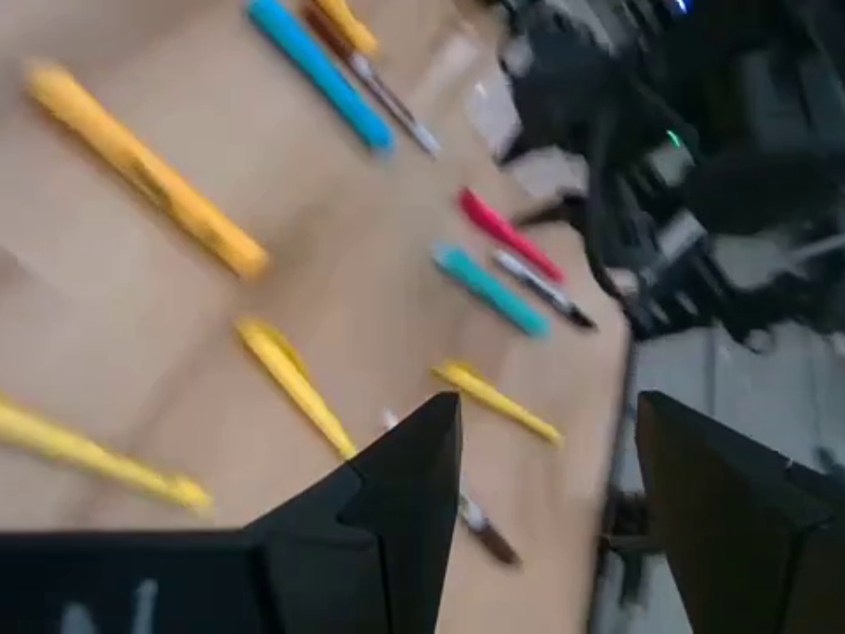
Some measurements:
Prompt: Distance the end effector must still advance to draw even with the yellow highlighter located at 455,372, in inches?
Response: 10.2in from the fingertips.

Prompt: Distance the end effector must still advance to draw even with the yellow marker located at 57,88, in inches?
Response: 6.7in from the fingertips.

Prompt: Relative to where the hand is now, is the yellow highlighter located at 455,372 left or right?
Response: The answer is left.

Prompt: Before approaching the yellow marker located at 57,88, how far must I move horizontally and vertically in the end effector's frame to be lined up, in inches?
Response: It's 8.1in to the left and 2.6in up in the gripper's frame.

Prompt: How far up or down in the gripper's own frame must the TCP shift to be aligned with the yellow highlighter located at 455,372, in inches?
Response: Shift 4.3in down.

